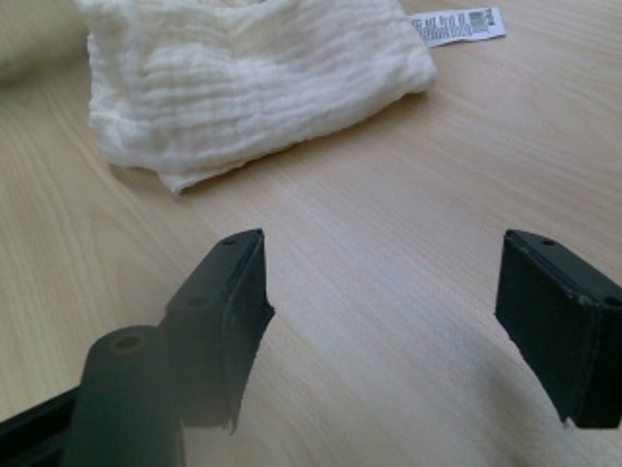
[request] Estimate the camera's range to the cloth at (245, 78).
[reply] Close to 0.203 metres.
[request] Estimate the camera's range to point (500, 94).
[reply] Close to 0.183 metres.
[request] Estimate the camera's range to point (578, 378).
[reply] Close to 0.066 metres.
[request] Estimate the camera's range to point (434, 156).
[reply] Close to 0.172 metres.
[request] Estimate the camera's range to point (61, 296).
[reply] Close to 0.185 metres.
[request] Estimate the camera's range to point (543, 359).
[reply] Close to 0.078 metres.
